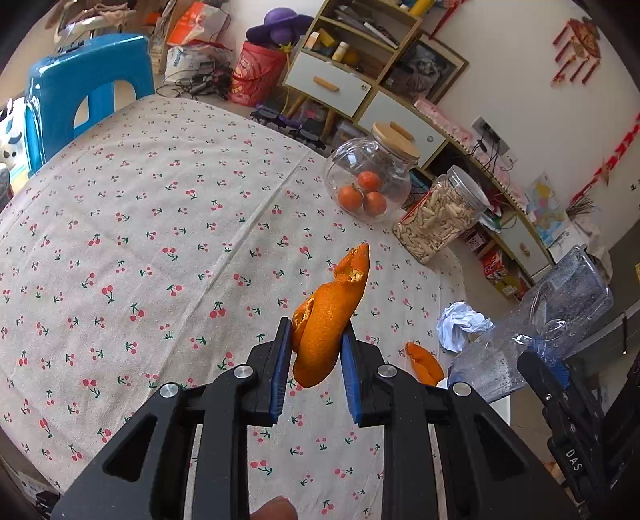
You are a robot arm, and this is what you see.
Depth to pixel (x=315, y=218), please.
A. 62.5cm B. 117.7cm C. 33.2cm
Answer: C
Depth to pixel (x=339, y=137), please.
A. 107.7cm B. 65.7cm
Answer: A
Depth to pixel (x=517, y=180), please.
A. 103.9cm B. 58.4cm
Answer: A
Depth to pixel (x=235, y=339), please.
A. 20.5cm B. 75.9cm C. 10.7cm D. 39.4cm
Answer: A
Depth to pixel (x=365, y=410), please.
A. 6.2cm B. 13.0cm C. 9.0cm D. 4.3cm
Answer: A
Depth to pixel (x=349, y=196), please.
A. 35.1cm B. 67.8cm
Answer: A
